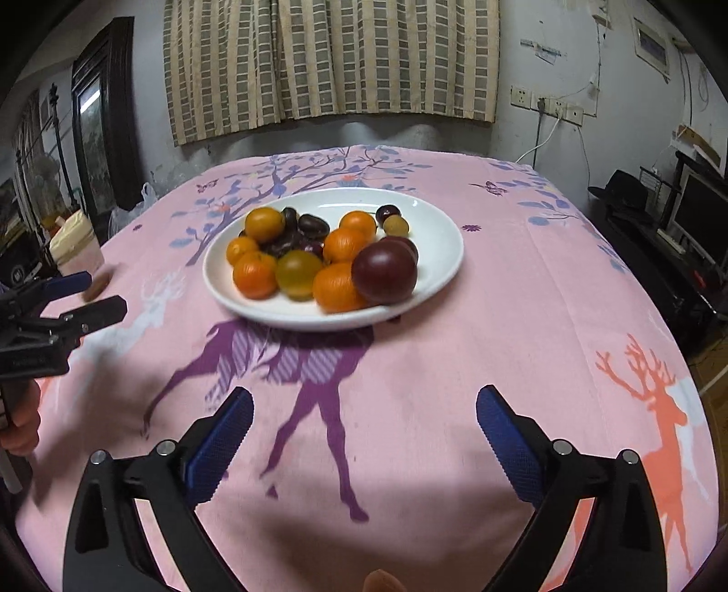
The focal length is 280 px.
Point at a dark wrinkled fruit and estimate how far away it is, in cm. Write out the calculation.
Location: (385, 268)
Endpoints: (354, 284), (414, 261)
Apparent size = sqrt((414 - 354)^2 + (284 - 261)^2) = 64 px
Actual size: about 4.2 cm
Distance from the camera = focal length * actual size / apparent size = 280 * 4.2 / 64 = 18.4 cm
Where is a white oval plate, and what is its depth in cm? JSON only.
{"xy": [436, 235], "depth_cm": 28.4}
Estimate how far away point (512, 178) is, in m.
0.490
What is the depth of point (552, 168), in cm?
87.6
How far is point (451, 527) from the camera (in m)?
0.107
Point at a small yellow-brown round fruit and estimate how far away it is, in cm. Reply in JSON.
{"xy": [395, 225], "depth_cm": 29.2}
